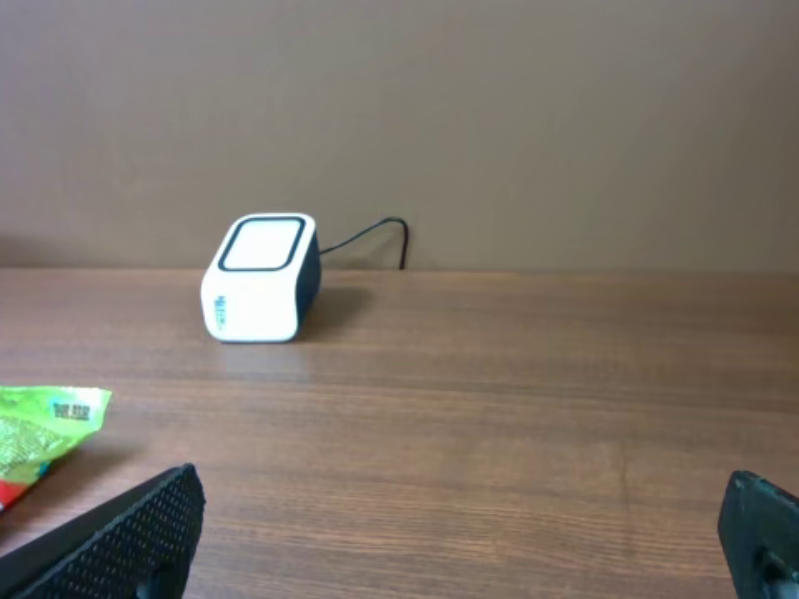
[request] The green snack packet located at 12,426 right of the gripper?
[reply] nope
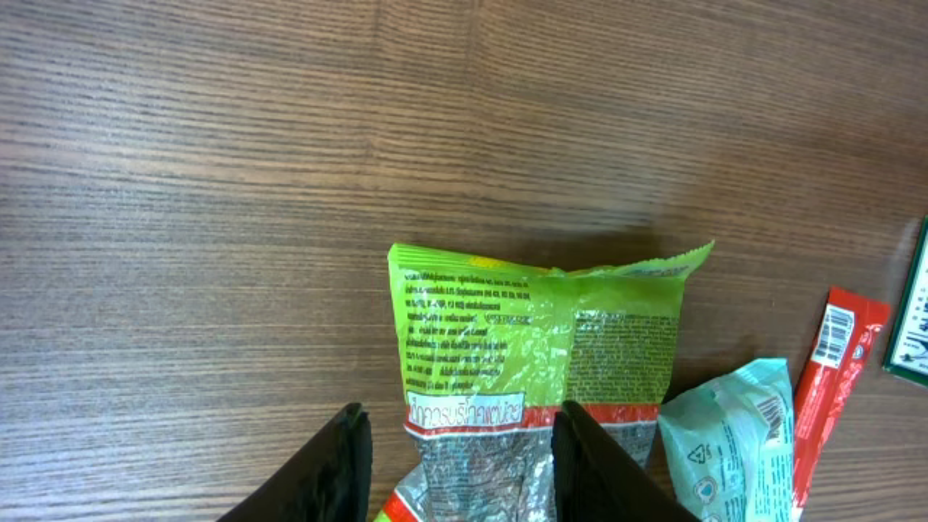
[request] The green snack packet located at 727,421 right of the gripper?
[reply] yep
